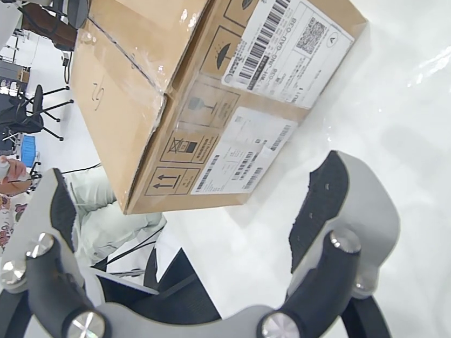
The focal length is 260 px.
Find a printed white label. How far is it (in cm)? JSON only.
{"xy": [289, 49], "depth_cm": 20.3}
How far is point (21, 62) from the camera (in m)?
4.334
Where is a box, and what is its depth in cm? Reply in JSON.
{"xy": [216, 34], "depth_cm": 16.8}
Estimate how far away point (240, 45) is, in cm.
18.2
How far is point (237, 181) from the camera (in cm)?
28.8
